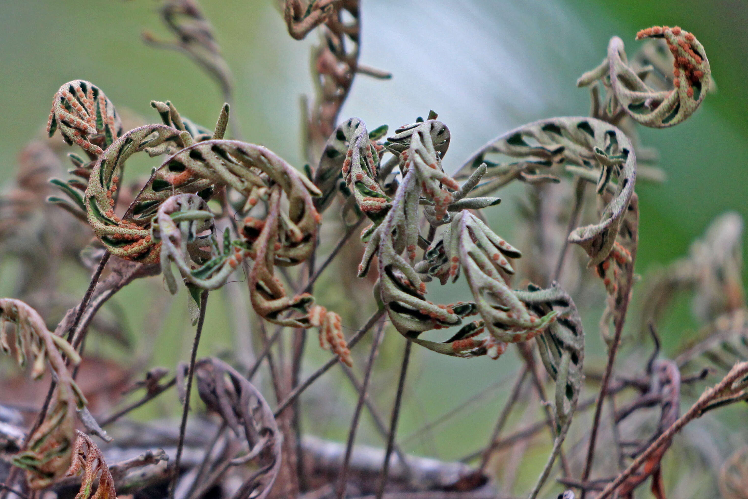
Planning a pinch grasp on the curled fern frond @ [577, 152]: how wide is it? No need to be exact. It's about 0.03 m across.
